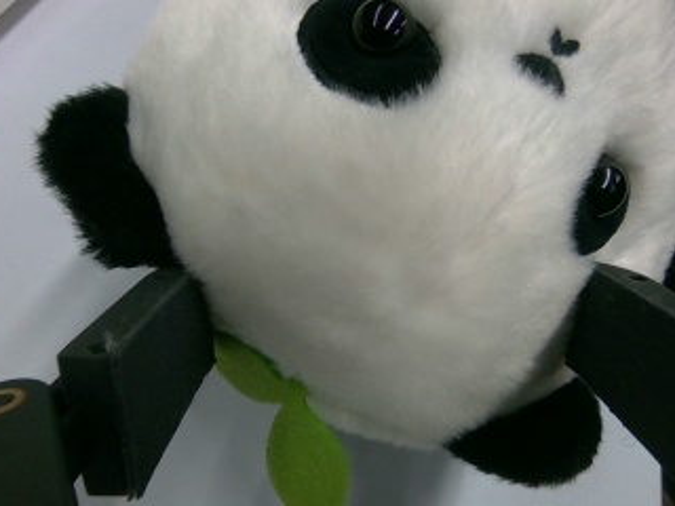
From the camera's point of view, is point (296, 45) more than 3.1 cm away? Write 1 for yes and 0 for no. 1
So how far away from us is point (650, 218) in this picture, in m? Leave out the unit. 0.085
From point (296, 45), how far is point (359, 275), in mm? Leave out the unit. 41
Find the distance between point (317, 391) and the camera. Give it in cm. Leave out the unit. 9.3
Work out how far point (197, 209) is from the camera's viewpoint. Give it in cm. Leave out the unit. 8.2
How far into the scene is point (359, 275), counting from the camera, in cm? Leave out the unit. 8.4
